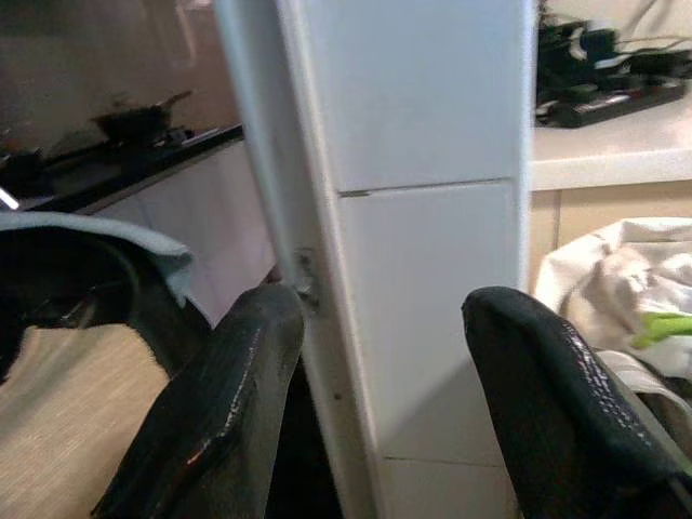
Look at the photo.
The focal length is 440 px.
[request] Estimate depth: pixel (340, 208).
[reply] 0.308 m.
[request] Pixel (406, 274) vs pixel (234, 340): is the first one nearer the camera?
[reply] No.
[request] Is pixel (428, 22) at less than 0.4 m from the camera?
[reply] Yes.
